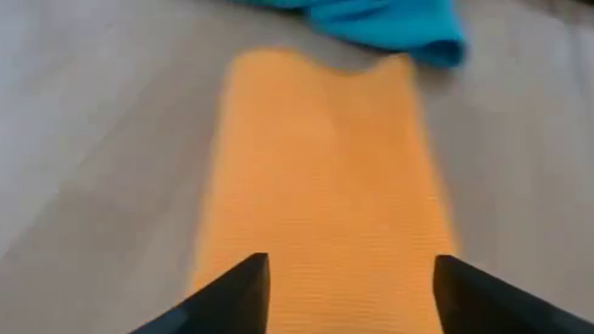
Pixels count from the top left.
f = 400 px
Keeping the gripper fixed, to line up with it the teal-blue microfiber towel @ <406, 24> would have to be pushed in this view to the left.
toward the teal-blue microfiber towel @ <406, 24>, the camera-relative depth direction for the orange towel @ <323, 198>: farther
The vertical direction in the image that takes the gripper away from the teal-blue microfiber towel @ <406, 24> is down.
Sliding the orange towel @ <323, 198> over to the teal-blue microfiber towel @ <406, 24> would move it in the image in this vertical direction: up.
